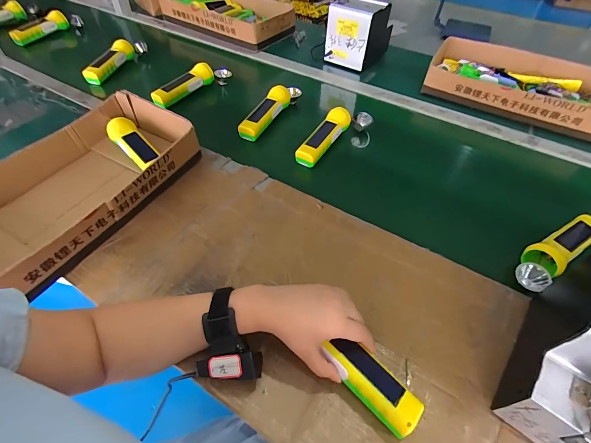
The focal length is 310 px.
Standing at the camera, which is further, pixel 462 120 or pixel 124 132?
pixel 462 120

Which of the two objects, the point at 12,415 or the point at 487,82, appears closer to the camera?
the point at 12,415

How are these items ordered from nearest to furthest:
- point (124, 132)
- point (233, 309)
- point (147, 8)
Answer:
point (233, 309), point (124, 132), point (147, 8)

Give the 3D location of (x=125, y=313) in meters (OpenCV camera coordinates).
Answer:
(-0.195, 0.106, 0.361)

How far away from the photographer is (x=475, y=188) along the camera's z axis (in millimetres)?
830

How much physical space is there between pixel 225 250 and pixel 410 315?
0.282m

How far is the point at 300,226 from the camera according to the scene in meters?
0.524

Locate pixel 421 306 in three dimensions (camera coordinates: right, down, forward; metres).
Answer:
(0.175, 0.118, 0.437)

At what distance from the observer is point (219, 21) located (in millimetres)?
929

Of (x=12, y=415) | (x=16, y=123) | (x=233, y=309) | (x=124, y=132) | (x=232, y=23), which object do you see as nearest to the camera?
(x=12, y=415)

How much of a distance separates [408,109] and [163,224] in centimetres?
63.6

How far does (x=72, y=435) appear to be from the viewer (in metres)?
0.209

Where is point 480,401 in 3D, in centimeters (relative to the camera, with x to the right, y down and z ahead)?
(21.5, 20.9, 36.6)

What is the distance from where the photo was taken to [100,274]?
45.8 cm

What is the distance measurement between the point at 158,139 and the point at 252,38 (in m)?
0.469

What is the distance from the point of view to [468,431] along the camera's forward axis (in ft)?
1.144

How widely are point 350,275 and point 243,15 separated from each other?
0.971 metres

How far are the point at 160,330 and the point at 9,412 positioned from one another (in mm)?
168

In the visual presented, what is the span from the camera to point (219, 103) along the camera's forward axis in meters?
0.837

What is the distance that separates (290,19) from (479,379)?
104.3cm

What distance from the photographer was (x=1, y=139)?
654 millimetres

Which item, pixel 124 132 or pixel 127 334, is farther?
pixel 124 132

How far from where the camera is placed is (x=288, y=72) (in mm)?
903
